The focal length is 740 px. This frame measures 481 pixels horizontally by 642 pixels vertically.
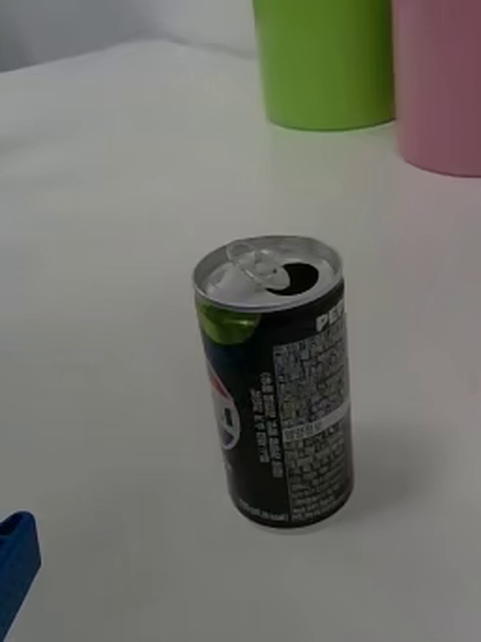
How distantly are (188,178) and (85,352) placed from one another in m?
0.259

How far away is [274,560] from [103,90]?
2.532 feet

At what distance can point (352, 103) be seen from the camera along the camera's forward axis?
690 mm

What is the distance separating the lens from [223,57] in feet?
3.364

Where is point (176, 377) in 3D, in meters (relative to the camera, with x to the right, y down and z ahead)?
(-0.032, 0.029, 0.386)

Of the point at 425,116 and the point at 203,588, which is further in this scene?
the point at 425,116

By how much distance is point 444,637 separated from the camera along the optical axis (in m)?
0.238

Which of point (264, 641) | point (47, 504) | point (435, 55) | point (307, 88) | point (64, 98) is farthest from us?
point (64, 98)

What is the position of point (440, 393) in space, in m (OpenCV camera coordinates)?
(0.096, 0.035, 0.347)

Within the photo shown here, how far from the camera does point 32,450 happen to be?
34.9 centimetres

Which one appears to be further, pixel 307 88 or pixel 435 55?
pixel 307 88

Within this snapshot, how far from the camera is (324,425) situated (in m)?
0.265

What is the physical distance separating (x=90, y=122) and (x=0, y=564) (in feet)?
2.408

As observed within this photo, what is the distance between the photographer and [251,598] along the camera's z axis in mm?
262

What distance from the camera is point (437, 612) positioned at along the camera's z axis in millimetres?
246

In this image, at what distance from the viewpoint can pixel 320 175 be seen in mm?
610

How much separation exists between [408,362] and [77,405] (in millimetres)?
168
